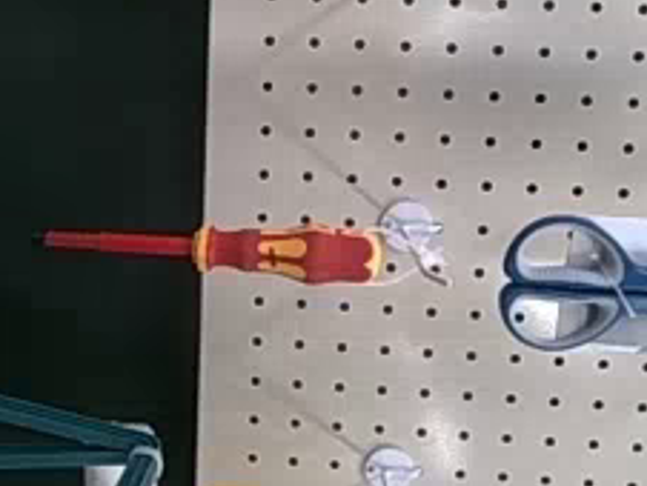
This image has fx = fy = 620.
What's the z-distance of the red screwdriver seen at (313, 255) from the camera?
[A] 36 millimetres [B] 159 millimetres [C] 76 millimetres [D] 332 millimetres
[D] 332 millimetres
